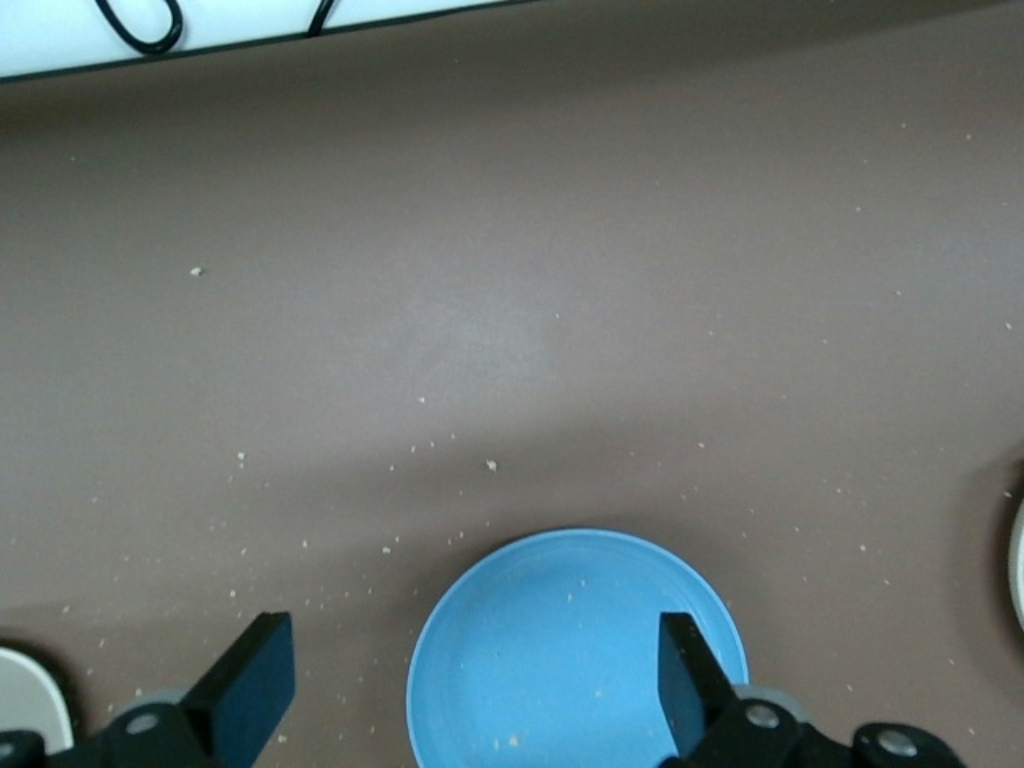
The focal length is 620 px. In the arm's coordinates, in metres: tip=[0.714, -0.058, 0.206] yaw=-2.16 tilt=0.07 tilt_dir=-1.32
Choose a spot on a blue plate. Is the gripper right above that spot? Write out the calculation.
Blue plate: at (535, 664)
Spot straight below the gripper: (484, 482)
Error right in the image ≈ 0.028 m
Error up in the image ≈ -0.110 m
Image right, in the arm's axes = (cos(yaw), sin(yaw)) = (cos(-2.16), sin(-2.16)) = (-0.556, -0.831)
Image up, in the arm's axes = (-sin(yaw), cos(yaw)) = (0.831, -0.556)
Move = error right × image right + error up × image up = 0.028 × (-0.556, -0.831) + (-0.110) × (0.831, -0.556) = (-0.107, 0.038) m
Target = tip + move = (0.714, -0.058) + (-0.107, 0.038) = (0.607, -0.020) m
Distance to move = √((-0.107)² + 0.038²) = 0.114 m
Lined up (within 0.02 m)? 0.114 ≥ 0.02, so no
